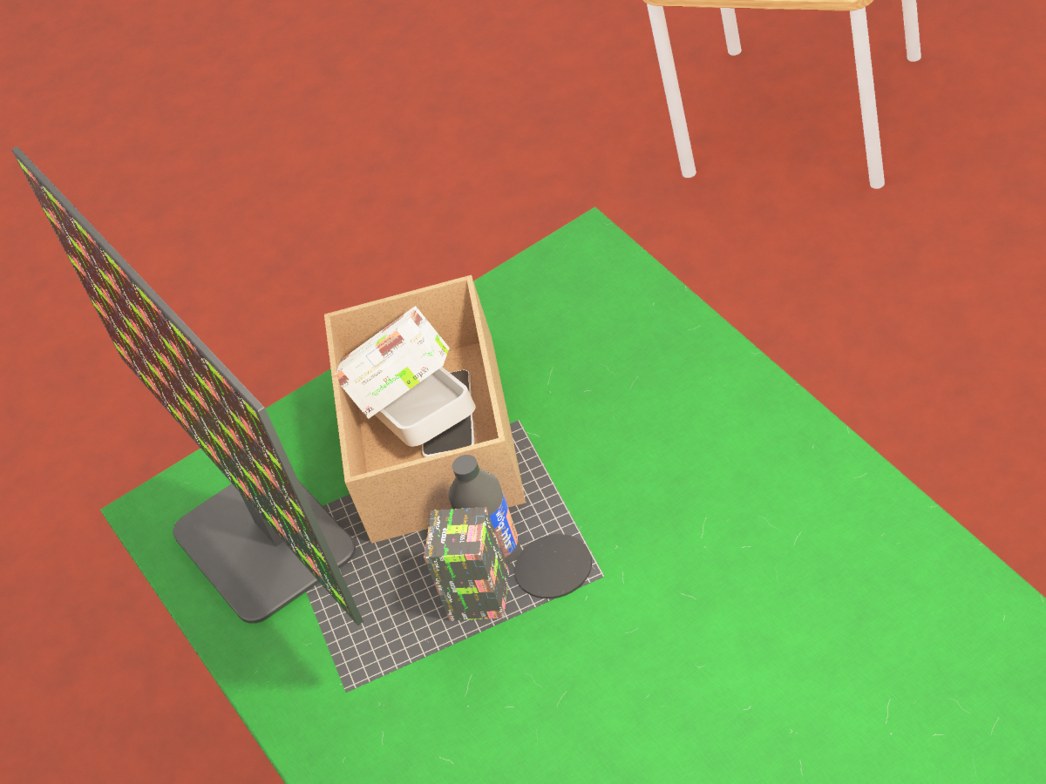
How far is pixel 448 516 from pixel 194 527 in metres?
0.409

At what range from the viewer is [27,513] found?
3.789 meters

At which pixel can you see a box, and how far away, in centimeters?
(391, 362), 254.1 centimeters

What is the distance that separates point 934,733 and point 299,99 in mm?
2685

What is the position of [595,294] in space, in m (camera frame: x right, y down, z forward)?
(0.099, -0.133, 2.728)

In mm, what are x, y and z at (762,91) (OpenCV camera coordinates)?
(494, -619, 4151)

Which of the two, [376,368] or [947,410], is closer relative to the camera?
[376,368]

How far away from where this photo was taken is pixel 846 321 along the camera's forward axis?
12.051ft

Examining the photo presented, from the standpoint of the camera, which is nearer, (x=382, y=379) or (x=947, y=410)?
(x=382, y=379)

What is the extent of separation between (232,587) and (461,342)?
0.462 m

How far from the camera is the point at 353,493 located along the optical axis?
96.25 inches

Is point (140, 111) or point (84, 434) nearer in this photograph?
point (84, 434)

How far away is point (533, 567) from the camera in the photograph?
243.0 cm

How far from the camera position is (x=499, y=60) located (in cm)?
440.8

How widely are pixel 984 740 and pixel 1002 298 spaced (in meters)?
1.619

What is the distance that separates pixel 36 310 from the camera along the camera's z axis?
4177 millimetres

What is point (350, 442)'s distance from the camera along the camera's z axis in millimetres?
2519

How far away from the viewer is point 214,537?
256.5cm
